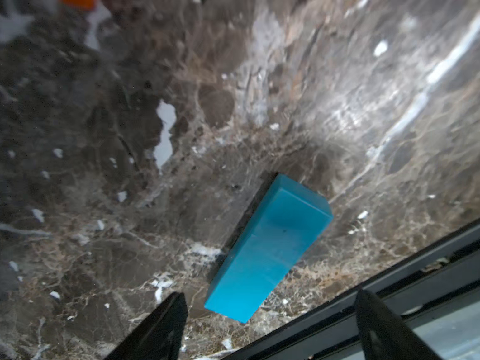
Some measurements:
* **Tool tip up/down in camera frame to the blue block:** Up
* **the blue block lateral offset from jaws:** Right: 11 mm
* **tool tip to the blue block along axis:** 16 mm
